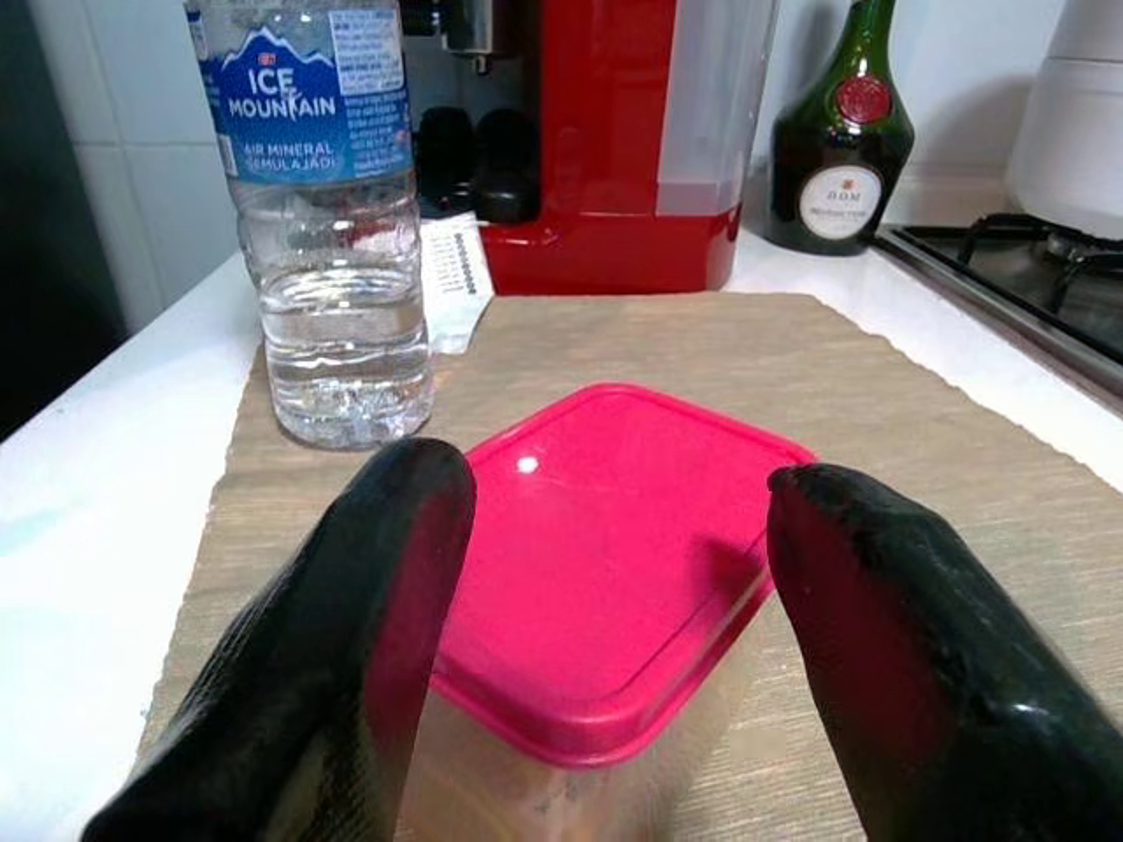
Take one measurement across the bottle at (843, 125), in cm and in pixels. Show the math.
Physical size ≈ 9.0 cm
Edge pixels: (794, 104), (908, 154)
Size in the image = √((908 - 794)² + (154 - 104)²) = 124 px
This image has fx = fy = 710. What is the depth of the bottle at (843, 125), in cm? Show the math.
Distance = focal length × physical size / size in the image = 710 × 9.0 / 124 = 51.5 cm
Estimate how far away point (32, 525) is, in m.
0.225
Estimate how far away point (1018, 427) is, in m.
0.311
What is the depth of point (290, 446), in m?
0.269
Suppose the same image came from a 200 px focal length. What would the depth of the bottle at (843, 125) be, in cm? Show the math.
Distance = focal length × physical size / size in the image = 200 × 9.0 / 124 = 14.5 cm
